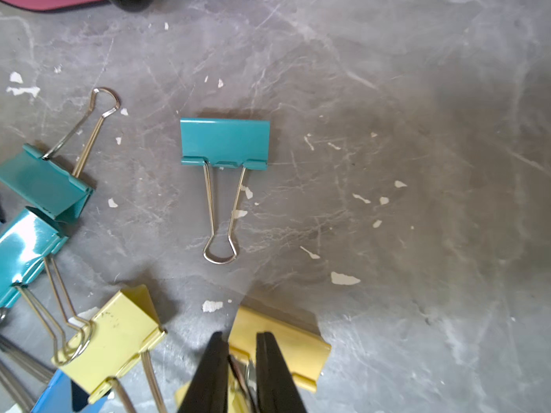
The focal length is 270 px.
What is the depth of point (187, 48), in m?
0.173
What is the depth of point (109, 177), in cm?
17.1
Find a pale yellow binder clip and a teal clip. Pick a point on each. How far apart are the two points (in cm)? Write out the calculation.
Pale yellow binder clip: pixel (306, 349), depth ≈ 13.9 cm
Teal clip: pixel (220, 142), depth ≈ 15.2 cm
Gap across the image ≈ 11.3 cm
Depth gap = 15.2 − 13.9 = 1.3 cm
Distance = √(gap across the image² + depth gap²) = √(11.3² + 1.3²) = 11.4 cm
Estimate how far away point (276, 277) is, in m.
0.158
